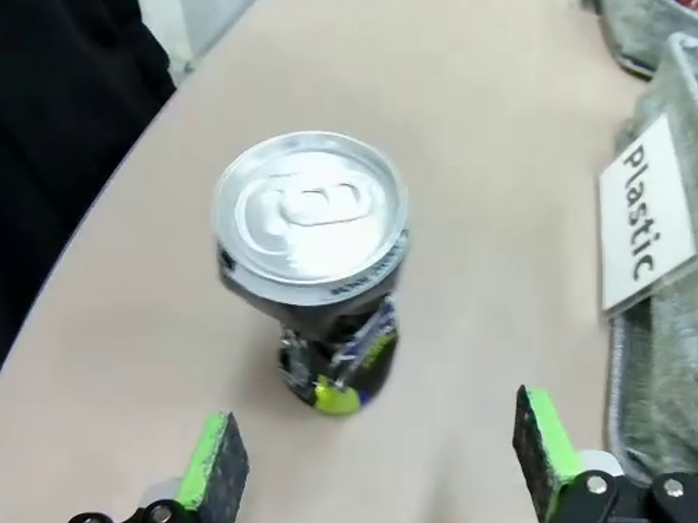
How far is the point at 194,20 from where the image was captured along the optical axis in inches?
67.03

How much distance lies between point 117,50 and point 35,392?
265 millimetres

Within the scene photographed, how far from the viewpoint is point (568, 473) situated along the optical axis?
3.90 inches

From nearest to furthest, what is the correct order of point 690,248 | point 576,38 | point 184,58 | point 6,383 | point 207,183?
point 690,248 → point 6,383 → point 207,183 → point 576,38 → point 184,58

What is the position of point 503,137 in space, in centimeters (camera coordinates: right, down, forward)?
(11.0, -8.9, 34.1)

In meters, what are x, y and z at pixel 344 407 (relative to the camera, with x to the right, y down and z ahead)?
(-0.002, 0.066, 0.223)

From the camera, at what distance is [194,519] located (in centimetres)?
9.4

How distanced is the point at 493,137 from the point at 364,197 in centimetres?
23.4

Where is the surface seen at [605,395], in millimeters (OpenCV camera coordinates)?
(138, 71, 240)

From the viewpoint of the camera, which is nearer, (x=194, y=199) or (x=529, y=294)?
(x=529, y=294)

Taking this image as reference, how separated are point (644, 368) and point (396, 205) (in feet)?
0.577

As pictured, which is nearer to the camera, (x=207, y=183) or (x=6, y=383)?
(x=6, y=383)

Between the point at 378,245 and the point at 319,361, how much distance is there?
7.5cm

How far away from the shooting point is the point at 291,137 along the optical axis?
0.494ft

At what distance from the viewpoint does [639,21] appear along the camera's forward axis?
366mm

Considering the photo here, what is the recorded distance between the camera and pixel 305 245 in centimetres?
13.4

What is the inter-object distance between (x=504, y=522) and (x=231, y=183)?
0.625ft

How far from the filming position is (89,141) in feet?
1.059

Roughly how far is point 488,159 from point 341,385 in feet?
0.650

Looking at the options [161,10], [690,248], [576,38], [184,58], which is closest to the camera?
[690,248]

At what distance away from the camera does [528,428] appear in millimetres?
128

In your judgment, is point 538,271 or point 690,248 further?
point 538,271

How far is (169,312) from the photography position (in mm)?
263
